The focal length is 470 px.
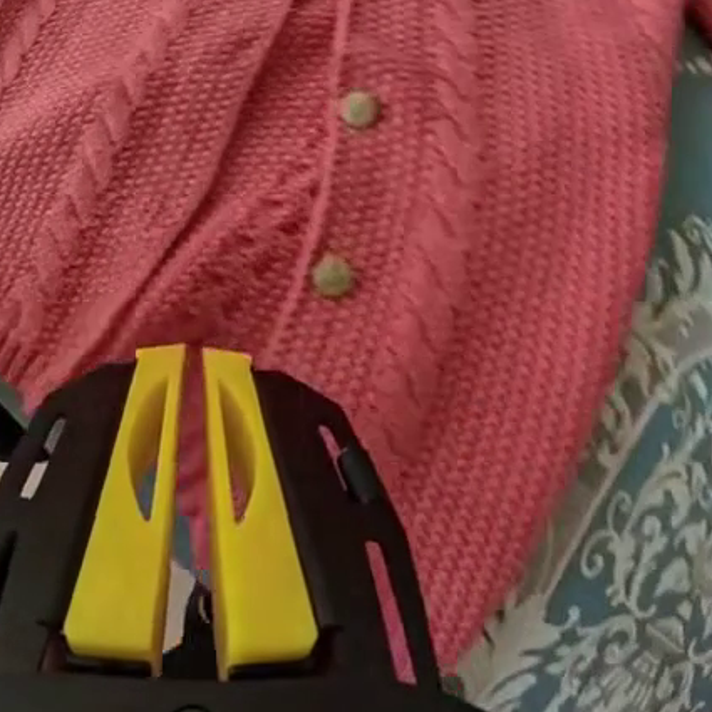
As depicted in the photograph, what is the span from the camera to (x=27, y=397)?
0.600ft

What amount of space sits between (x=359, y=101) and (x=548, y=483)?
7.52 inches

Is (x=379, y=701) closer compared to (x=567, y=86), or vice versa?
(x=379, y=701)

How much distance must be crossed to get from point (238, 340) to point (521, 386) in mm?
128

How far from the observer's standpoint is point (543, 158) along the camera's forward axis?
0.21 metres

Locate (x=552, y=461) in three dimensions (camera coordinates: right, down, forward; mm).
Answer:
(88, 44, 201)

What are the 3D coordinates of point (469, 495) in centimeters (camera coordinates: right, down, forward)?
(5.1, 5.8, 20.1)

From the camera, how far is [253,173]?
215 millimetres

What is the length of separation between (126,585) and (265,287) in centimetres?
16.6

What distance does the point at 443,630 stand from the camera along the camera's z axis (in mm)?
191

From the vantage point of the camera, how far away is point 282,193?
0.699 feet

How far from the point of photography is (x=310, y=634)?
61 millimetres

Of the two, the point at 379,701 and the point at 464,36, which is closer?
the point at 379,701

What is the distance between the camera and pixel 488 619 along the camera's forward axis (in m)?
0.21

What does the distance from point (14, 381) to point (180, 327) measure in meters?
0.09

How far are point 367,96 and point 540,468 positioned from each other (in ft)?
0.60

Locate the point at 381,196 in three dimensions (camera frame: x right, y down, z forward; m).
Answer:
(0.014, -0.072, 0.212)

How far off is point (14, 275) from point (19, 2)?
215 millimetres

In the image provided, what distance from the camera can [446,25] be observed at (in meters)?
0.22

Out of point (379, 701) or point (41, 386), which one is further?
point (41, 386)

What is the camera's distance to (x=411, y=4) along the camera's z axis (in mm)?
220
